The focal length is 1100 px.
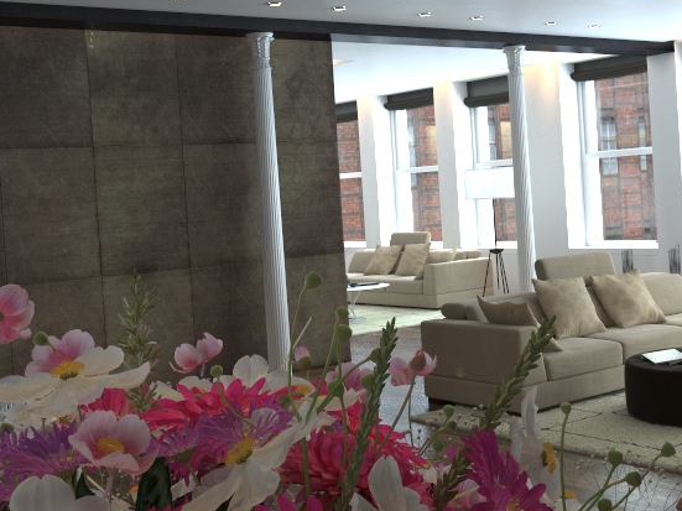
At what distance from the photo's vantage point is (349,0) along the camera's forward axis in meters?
8.34

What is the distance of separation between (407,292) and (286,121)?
191 inches

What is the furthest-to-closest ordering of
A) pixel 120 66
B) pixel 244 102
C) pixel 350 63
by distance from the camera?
pixel 350 63 → pixel 244 102 → pixel 120 66

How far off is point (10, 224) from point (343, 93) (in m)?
8.45

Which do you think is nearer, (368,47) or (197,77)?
(197,77)

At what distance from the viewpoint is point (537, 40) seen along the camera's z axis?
10.7 m

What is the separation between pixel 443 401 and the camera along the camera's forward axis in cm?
771

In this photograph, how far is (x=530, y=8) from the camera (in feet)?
29.9

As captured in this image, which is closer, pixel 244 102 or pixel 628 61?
pixel 244 102

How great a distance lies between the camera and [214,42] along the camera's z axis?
30.1ft

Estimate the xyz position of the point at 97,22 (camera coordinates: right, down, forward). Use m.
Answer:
(-1.80, -1.72, 8.20)

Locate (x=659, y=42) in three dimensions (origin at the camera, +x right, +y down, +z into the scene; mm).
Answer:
(3516, -2354, 11836)

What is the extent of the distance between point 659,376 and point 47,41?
508 centimetres

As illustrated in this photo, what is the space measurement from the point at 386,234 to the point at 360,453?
53.9 ft

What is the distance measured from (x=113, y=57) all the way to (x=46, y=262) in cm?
167

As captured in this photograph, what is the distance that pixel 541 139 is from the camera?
13.8 metres

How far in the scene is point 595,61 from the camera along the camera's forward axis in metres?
13.3

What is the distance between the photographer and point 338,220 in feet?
32.5

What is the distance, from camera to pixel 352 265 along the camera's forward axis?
1583cm

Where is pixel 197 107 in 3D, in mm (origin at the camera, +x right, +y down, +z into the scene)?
(-1174, -1222, 9085)

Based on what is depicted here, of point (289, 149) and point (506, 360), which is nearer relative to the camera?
point (506, 360)

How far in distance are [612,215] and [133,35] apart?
22.7 feet

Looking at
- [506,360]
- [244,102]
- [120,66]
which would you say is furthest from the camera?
[244,102]
